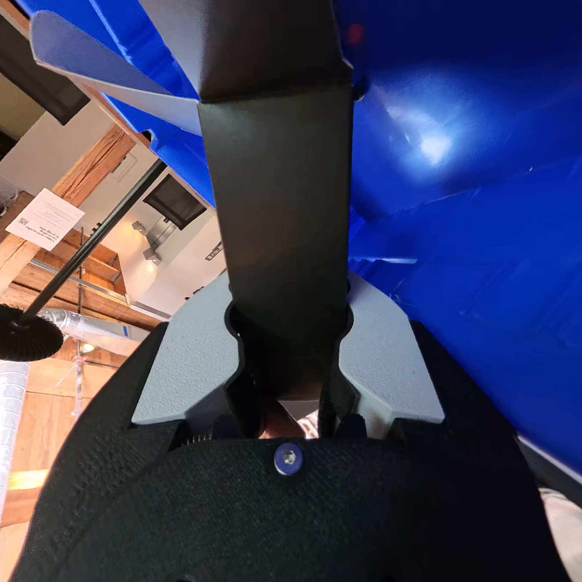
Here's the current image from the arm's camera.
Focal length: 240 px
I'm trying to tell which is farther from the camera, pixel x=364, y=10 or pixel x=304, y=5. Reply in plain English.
Comparing pixel x=304, y=5 and pixel x=364, y=10, the more distant object is pixel x=364, y=10.
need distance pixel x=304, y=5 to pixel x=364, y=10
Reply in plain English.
The direct distance between pixel x=304, y=5 and pixel x=364, y=10 works out to 9.0 cm.
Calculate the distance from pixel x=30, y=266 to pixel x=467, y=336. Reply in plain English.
Straight-line distance, pixel x=30, y=266 to pixel x=467, y=336: 507.4 cm.
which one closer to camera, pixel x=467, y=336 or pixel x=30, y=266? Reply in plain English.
From the camera's viewpoint, the closer of pixel x=467, y=336 and pixel x=30, y=266 is pixel x=467, y=336.
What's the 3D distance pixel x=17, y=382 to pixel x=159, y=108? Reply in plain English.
The Euclidean distance from pixel x=17, y=382 to pixel x=159, y=108 measures 270.4 cm.
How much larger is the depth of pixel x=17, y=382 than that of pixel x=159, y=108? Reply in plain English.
The difference in camera distance, pixel x=17, y=382 minus pixel x=159, y=108, is 170.6 cm.
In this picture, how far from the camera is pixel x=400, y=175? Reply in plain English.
The camera sees pixel x=400, y=175 at a depth of 16.9 cm.
